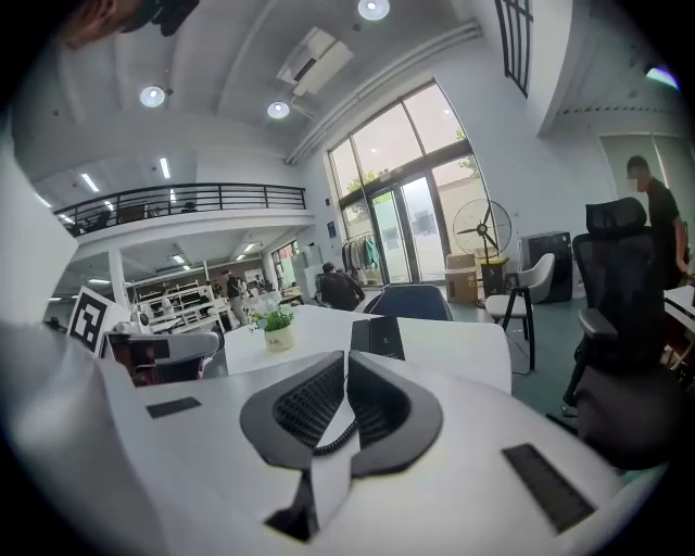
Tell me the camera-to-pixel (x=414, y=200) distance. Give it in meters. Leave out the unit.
3.20

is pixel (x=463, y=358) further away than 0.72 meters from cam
nope

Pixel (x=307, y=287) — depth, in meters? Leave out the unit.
5.07

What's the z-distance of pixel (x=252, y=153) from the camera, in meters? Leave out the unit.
4.00

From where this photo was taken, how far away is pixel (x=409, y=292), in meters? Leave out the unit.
0.76

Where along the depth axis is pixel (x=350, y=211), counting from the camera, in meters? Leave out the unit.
4.41

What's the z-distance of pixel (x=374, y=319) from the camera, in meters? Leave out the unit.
0.40

